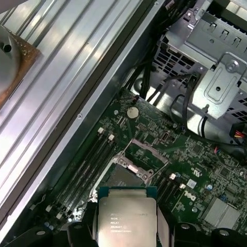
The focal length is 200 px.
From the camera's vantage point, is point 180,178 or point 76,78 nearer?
point 180,178

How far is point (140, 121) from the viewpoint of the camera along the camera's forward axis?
34.5 cm

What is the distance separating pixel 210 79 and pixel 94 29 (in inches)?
9.30

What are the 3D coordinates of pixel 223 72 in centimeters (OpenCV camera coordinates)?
(13.1, -6.7, 27.1)

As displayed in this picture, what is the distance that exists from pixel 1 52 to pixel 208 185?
1.304ft

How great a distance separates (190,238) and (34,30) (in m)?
0.417

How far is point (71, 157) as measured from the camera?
1.077 feet

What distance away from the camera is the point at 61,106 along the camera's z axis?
36.7cm

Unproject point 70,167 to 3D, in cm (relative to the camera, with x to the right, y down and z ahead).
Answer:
(-8.8, 7.2, 33.3)

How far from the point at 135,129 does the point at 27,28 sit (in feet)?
0.925

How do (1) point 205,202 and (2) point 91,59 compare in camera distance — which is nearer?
(1) point 205,202

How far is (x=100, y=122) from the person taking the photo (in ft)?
1.124

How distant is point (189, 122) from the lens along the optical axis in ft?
1.182

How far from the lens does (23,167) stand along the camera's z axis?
1.161 feet

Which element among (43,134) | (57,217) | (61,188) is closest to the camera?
(57,217)

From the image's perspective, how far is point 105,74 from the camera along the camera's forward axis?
0.198 meters

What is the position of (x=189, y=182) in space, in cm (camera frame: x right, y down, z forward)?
(10.7, 9.8, 33.6)

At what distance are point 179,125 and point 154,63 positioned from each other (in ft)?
0.375

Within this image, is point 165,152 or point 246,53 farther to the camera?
point 165,152

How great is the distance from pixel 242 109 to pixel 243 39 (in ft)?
0.341

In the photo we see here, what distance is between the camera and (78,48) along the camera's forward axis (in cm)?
37.9

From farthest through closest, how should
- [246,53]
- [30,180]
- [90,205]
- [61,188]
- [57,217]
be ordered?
[61,188] → [57,217] → [246,53] → [30,180] → [90,205]
